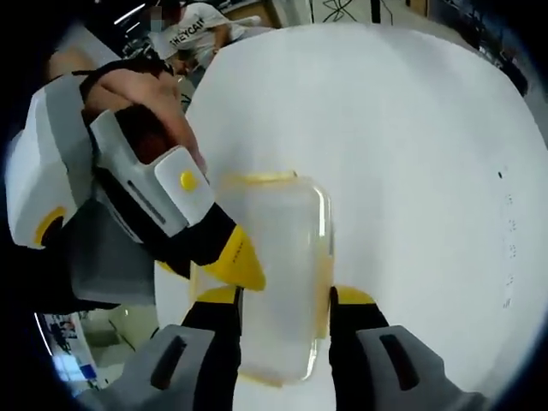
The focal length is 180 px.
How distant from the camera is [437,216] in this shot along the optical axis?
15.1 cm

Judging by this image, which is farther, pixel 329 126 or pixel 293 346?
pixel 329 126

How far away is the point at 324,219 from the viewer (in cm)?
18.7

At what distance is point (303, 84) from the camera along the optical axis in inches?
9.61

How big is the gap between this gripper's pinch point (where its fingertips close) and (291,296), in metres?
0.07

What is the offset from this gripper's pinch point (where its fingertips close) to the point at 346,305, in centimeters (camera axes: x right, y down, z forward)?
(2.3, -0.4, -4.6)

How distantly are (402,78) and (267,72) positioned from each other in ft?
0.82

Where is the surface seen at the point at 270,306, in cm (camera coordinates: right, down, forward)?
(-1.2, 11.1, 18.5)

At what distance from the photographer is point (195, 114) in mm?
310

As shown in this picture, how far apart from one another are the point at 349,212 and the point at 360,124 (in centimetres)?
11.9

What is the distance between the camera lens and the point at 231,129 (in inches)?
10.32

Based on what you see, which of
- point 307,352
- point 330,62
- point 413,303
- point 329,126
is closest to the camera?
point 413,303

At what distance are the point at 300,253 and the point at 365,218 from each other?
7.8 cm

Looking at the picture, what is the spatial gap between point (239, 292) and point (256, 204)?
5.16 inches

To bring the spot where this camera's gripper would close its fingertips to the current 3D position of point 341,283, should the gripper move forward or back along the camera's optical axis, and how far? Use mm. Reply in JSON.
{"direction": "forward", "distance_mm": 42}

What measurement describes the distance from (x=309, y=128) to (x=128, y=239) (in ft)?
1.21

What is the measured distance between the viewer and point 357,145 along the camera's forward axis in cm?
19.7

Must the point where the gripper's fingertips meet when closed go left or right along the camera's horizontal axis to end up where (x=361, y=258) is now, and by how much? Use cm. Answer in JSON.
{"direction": "right", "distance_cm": 7.2}

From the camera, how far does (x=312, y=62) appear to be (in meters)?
0.26

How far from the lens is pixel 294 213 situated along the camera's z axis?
0.661 feet

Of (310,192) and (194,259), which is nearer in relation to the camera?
(194,259)

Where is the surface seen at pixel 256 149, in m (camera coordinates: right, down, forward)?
(-0.033, -0.080, 0.237)

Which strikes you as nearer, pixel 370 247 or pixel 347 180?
pixel 370 247

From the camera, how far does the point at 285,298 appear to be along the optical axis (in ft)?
0.60

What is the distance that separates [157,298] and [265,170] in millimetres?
290

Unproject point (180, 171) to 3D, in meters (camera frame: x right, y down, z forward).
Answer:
(-0.040, -0.015, 0.064)

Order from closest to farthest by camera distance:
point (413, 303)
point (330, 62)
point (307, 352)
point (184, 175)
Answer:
point (184, 175)
point (413, 303)
point (307, 352)
point (330, 62)
